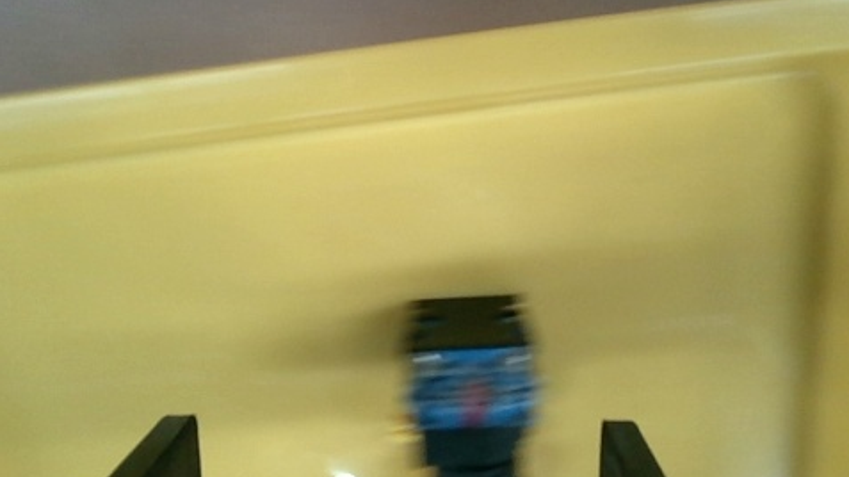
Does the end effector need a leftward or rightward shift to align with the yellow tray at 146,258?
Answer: left
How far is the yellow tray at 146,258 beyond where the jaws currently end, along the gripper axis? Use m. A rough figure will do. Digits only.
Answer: 0.04
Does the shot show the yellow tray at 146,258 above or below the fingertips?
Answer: above
